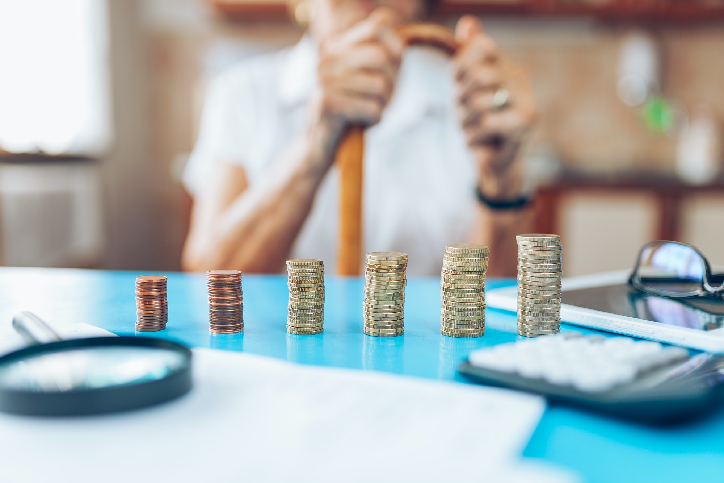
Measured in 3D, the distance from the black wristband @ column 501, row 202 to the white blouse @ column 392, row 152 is 285 millimetres.
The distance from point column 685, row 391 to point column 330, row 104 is 513 millimetres.
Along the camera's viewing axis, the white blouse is 1358 millimetres out.
